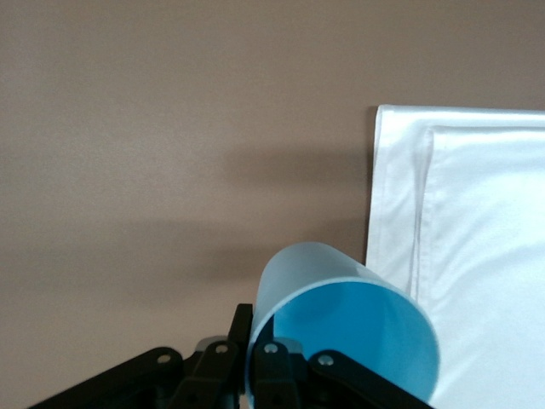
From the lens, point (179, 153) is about 11 in away.
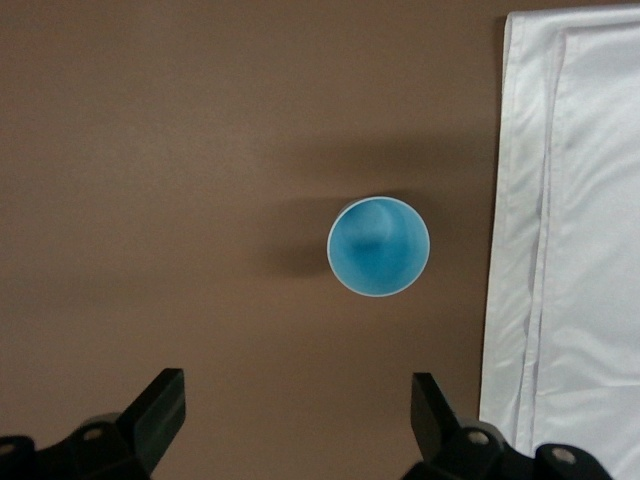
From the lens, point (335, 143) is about 14 in away.
